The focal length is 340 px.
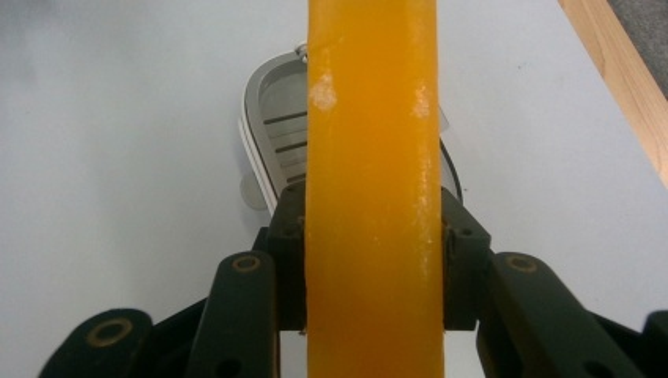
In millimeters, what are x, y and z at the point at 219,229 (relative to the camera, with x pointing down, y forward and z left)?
(24, 205, 68)

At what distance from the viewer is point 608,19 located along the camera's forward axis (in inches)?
10.88

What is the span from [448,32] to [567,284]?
18.5 cm

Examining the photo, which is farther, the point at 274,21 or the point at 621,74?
the point at 621,74

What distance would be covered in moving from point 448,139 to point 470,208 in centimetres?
4.7

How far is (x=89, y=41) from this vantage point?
223mm

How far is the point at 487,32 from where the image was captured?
24.4cm

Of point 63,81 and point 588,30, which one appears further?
point 588,30

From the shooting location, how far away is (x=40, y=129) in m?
0.209

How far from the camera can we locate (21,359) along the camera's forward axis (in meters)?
0.185

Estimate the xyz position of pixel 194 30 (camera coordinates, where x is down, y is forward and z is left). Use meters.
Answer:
(-0.106, 0.229, 0.093)

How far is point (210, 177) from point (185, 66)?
7.7 centimetres

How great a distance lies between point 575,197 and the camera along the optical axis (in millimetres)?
224

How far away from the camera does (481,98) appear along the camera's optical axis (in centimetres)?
23.3

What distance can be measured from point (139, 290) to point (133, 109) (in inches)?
4.40

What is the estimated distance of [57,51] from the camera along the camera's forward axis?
0.220 metres

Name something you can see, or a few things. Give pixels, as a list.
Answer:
- orange block (372, 158)

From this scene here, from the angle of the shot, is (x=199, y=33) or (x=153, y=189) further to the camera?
(x=199, y=33)
